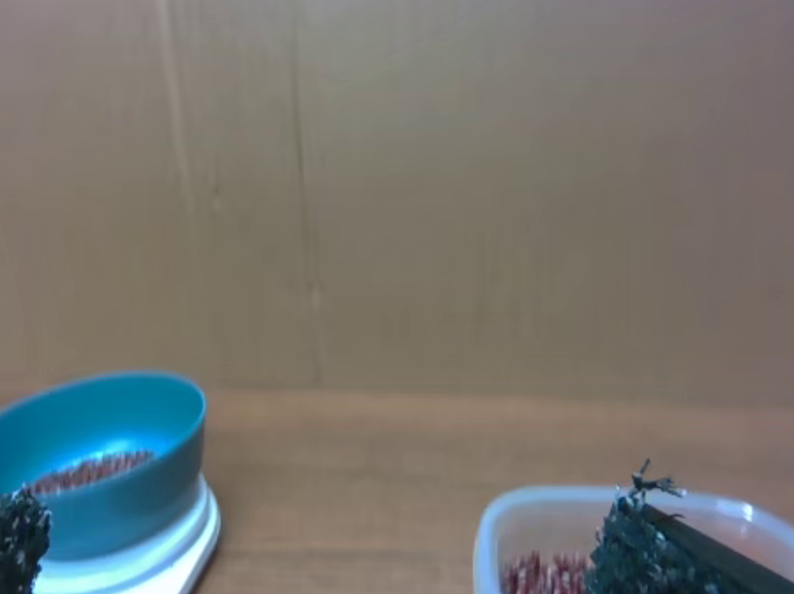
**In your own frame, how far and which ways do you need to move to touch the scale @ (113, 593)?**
13.2 centimeters to the left; 22.9 centimeters down; 17.4 centimeters forward

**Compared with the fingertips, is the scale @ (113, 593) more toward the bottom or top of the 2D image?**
bottom

